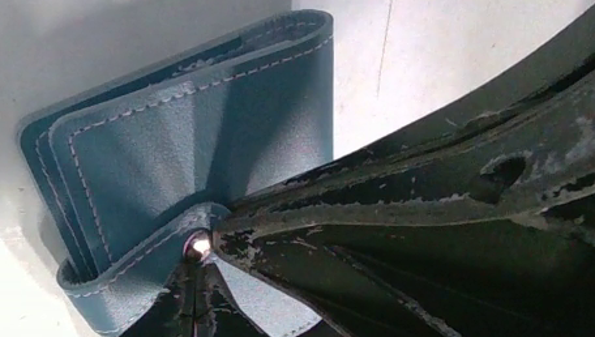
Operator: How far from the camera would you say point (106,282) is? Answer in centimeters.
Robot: 13.1 cm
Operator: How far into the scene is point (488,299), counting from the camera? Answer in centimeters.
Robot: 11.3 cm
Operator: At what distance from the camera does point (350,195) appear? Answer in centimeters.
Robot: 11.3 cm
